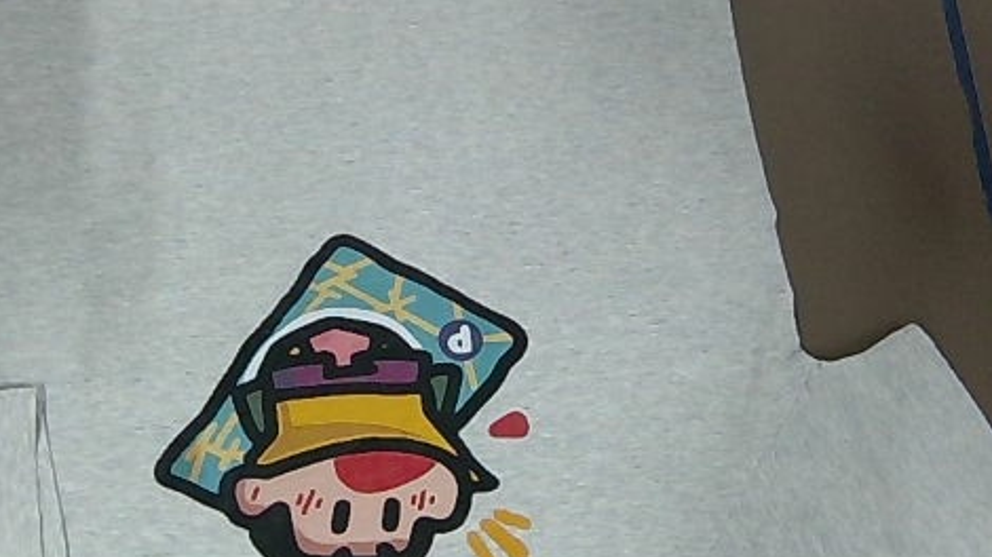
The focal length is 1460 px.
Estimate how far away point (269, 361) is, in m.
0.852
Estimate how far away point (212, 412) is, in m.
0.840
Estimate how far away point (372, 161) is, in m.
0.913
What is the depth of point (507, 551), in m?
0.810
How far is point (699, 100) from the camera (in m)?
0.942
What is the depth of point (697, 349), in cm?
87.2
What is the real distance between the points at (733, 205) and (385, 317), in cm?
23.1
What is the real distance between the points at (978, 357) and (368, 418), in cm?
36.9
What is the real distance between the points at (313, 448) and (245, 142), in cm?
20.4
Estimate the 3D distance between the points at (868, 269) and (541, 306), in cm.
20.4
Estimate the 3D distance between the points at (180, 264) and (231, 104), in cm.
11.2
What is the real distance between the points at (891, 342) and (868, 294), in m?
0.036
